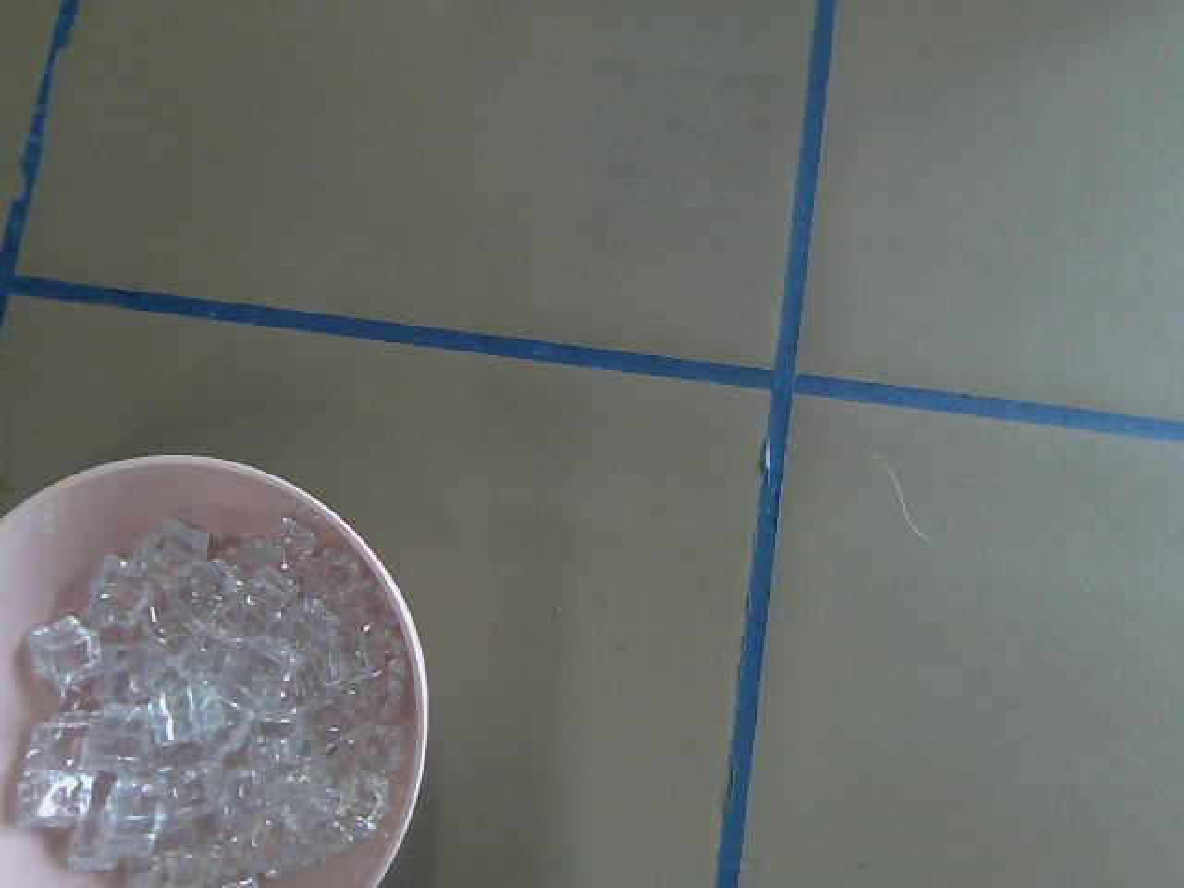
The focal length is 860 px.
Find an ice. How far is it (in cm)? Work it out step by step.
Position in the image: (63, 646)
Edges: (33, 666), (97, 640)
Size in the image = sqrt((97 - 33)^2 + (666 - 640)^2) = 69 px
Real size: about 2.9 cm
Depth = focal length * real size / size in the image = 860 * 2.9 / 69 = 36.1 cm
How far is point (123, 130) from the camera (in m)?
0.450
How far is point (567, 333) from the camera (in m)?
0.431
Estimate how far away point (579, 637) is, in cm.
41.1
